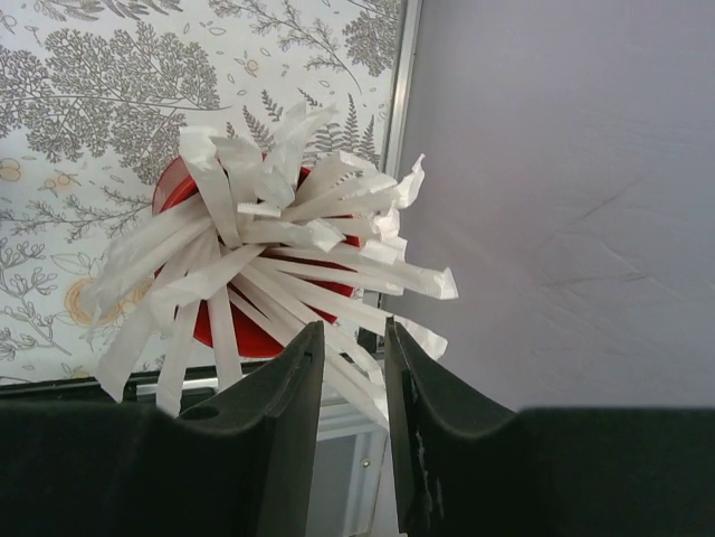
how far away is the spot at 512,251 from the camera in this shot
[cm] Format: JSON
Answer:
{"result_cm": 31}
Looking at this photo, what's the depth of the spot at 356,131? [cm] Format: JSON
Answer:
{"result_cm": 38}
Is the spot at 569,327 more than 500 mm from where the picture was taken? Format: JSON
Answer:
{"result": false}
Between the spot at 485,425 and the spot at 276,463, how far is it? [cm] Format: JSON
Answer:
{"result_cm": 4}
